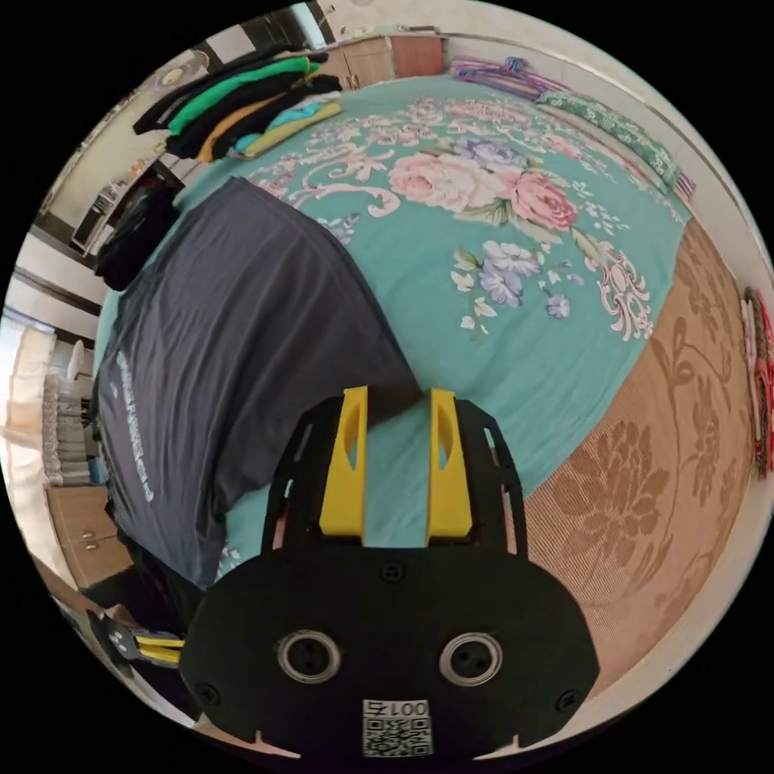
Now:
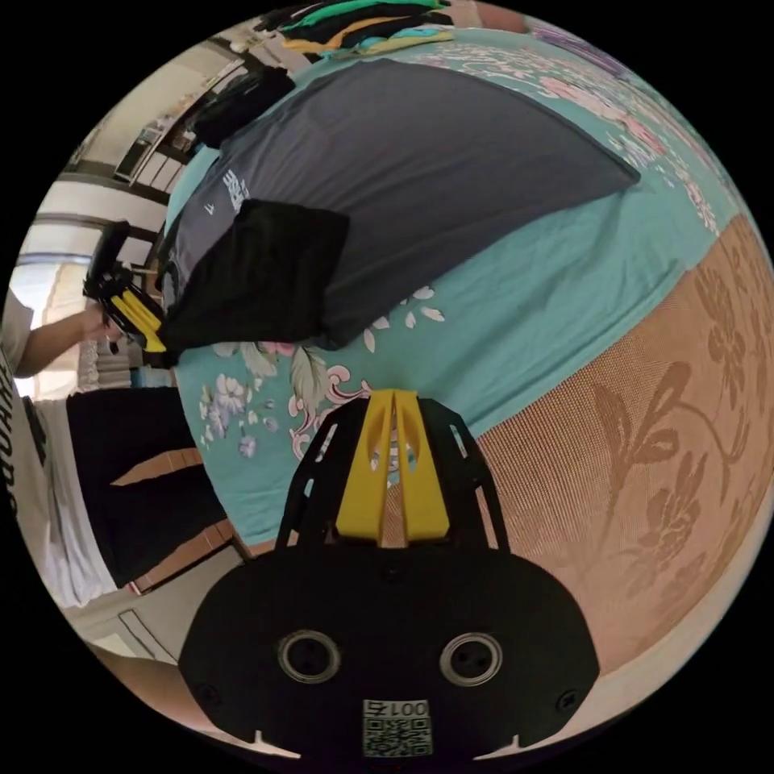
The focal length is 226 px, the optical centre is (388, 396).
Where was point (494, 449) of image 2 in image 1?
hidden
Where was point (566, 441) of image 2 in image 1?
hidden
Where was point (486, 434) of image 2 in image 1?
hidden
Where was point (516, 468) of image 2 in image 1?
hidden
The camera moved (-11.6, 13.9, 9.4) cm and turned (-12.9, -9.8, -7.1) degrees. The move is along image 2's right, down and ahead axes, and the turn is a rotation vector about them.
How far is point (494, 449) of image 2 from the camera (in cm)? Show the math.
Same point in image 1: hidden, so can't triangulate
Estimated depth ≈ 20.1 cm
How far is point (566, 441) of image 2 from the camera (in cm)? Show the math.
Same point in image 1: hidden, so can't triangulate
Estimated depth ≈ 17.6 cm
